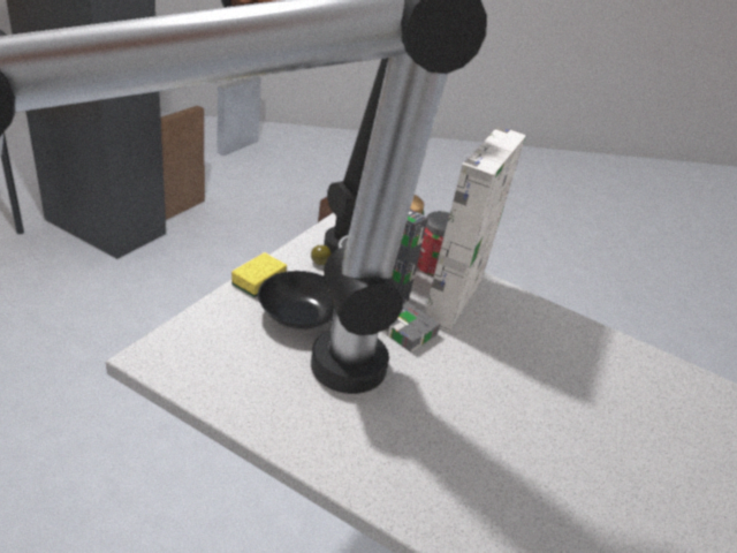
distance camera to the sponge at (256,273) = 113.1cm
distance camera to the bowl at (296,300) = 112.9cm
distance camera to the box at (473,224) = 99.6cm
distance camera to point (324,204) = 270.0cm
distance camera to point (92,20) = 201.4cm
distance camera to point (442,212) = 124.8cm
